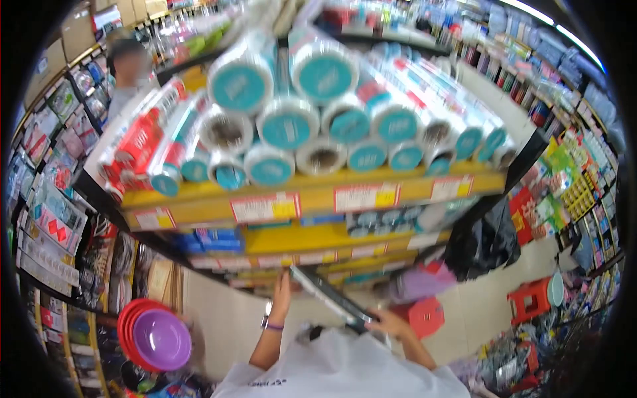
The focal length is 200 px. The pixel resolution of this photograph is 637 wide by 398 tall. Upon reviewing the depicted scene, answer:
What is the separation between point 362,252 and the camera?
48.1cm

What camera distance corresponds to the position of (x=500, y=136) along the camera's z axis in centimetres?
20.0

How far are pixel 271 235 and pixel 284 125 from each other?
34.6 cm

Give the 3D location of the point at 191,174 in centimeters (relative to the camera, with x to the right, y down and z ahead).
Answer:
(-17.8, -3.8, 24.1)

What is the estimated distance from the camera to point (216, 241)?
421 millimetres

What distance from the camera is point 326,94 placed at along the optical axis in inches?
6.78

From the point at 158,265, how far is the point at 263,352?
1.49 metres

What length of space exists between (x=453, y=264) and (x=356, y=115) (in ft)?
1.79

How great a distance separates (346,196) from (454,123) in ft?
0.56

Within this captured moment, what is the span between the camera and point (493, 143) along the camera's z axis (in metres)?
0.21

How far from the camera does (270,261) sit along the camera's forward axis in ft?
1.55

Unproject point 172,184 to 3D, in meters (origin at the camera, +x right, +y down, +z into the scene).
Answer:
(-0.206, -0.024, 0.232)

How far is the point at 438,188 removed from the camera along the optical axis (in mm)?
274

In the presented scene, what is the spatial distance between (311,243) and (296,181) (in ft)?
0.84

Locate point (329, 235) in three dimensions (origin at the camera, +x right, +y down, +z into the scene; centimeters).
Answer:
(2.3, 8.1, 48.7)

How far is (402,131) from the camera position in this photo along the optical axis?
8.06 inches

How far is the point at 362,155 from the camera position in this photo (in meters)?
0.24
